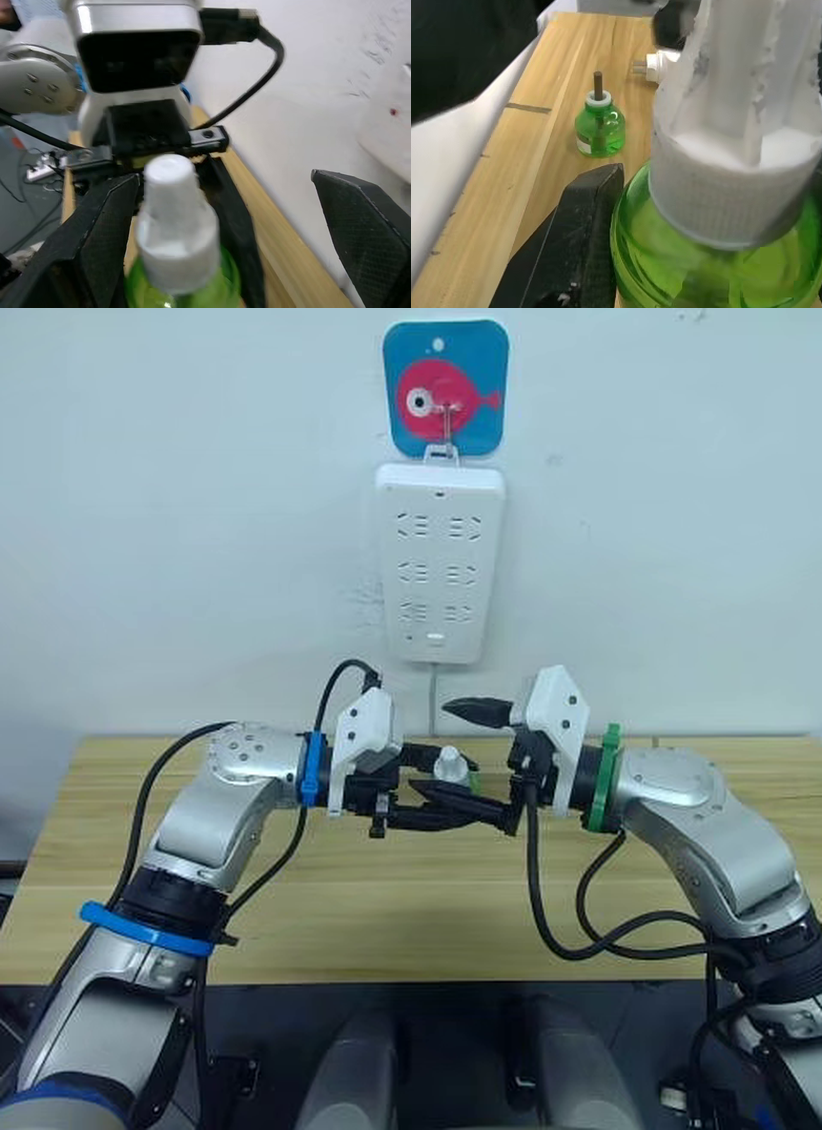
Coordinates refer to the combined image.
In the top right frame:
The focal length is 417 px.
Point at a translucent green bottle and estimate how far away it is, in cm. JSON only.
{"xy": [718, 284], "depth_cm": 6.6}
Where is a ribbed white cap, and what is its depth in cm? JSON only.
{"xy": [755, 93], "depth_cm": 5.4}
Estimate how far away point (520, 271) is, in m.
0.063
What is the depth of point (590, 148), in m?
0.353
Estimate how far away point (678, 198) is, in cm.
6.2
